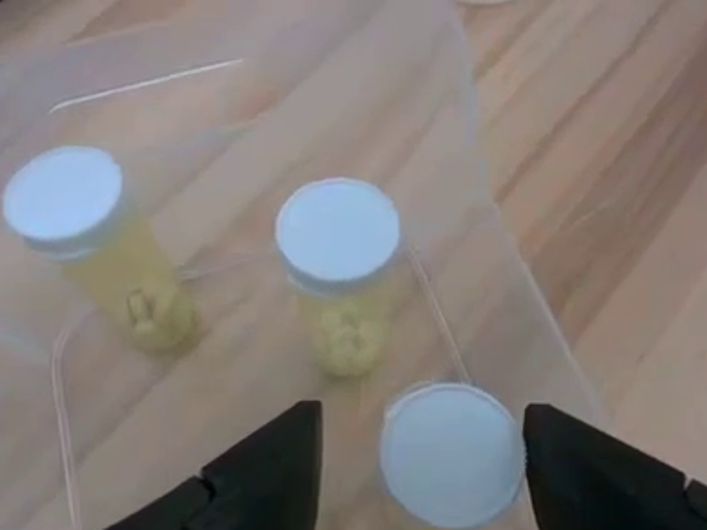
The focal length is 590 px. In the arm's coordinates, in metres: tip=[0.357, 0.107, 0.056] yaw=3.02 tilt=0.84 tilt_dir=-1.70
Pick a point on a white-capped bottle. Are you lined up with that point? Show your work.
White-capped bottle: at (450, 454)
Where the gripper would land if lowered vertically: (431, 441)
Gap right in the picture ≈ 0.003 m
Gap up in the picture ≈ -0.003 m
Picture right, in the arm's axes = (cos(yaw), sin(yaw)) = (cos(3.02), sin(3.02)) = (-0.993, 0.121)
Picture up, in the arm's axes = (-sin(yaw), cos(yaw)) = (-0.121, -0.993)
Move = gap right × picture right + gap up × picture up = 0.003 × (-0.993, 0.121) + (-0.003) × (-0.121, -0.993) = (-0.003, 0.003) m
Target = tip + move = (0.357, 0.107) + (-0.003, 0.003) = (0.354, 0.110) m
Distance to move = √((-0.003)² + 0.003²) = 0.004 m
Lined up (within 0.02 m)? 0.004 < 0.02, so yes
